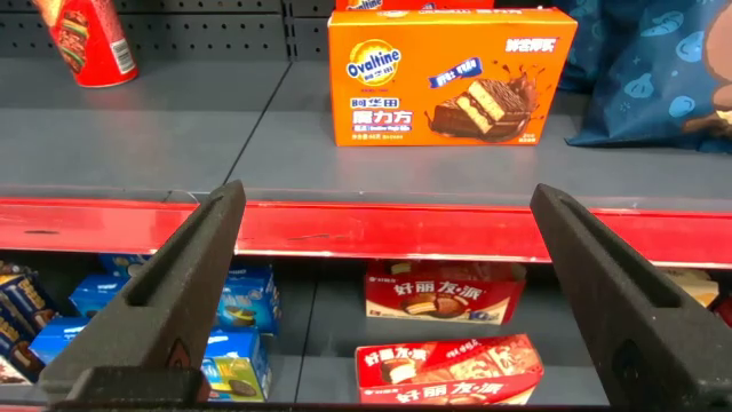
### Tell me how far into the scene the surface at <39, 81> sits, measured from the camera. Report lengths in centimeters. Just the number.
43.5

### How far does the orange cake box seen at <450, 76> lie from the point of view of this shot in centimeters? Just the number.
27.8

### How far away does the red chip can seen at <89, 39> sit from the point where this was shot in centimeters? Just the number.
39.2

### which of the surface at <543, 348> and the surface at <388, 387> does the camera see from farther away
surface at <543, 348>

### Quick one: depth of the surface at <697, 117> in centimeters? Just the number.
27.5

### Looking at this photo, what's the depth of the surface at <390, 53> in centimeters? Just the number.
26.8

### please estimate depth for the surface at <558, 107>
Report lengths in centimeters. Just the number.
37.3

